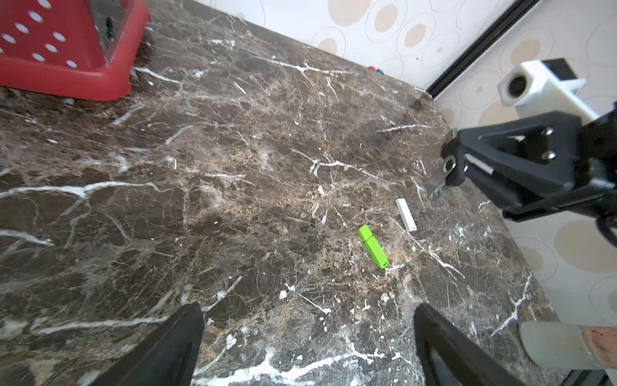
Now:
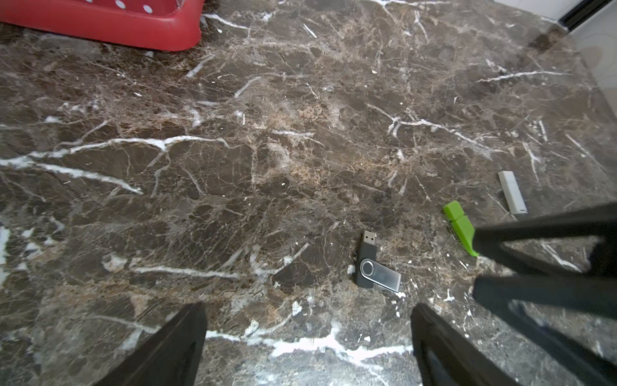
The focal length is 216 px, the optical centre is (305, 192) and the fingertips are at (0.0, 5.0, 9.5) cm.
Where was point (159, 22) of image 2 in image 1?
[85, 75]
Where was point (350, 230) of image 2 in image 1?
[280, 259]
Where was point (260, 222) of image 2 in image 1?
[192, 261]
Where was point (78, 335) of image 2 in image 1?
out of view
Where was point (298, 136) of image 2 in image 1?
[230, 177]
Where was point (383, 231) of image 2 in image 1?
[309, 256]
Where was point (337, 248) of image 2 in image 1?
[269, 276]
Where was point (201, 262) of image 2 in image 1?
[124, 311]
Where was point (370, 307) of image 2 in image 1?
[300, 327]
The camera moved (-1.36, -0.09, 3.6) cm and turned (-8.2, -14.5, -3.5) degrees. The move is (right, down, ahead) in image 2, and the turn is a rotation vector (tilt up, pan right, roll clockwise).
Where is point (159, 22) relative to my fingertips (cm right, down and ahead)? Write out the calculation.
Match in image 1: (85, 75)
Lens distortion: small, but non-square pixels can throw off triangulation
Depth by eye ≈ 20.0 cm
Right of the camera ≈ -13.6 cm
Down from the camera ≈ -14.9 cm
From the fingertips = (right, down, depth) - fingertips = (-13.6, -14.9, 20.0) - (0.0, 5.0, 9.5) = (-13.6, -19.9, 10.5) cm
Would the fingertips close on that exact spot? no
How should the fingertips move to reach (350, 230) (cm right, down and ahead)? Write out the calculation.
Match in image 1: (280, 259)
Lens distortion: small
With the camera's turn undone = (280, 259) rotated by (8.2, 14.5, 3.5) degrees = (332, 226)
Parallax in x = 332 - 350 = -18 px
Pixels from centre = 332 - 305 = 27 px
Depth = (focal length · move right - pixels from centre · move ahead) / parallax = (216 · (-1.36) - 27 · 3.6) / (-18) = (-293.76 - 97.2) / (-18) = -390.96 / (-18) = 21.7 cm
Right of the camera ≈ 4.5 cm
Down from the camera ≈ 3.6 cm
From the fingertips = (right, down, depth) - fingertips = (4.5, 3.6, 21.7) - (0.0, 5.0, 9.5) = (4.5, -1.4, 12.2) cm
Would the fingertips close on that exact spot? no
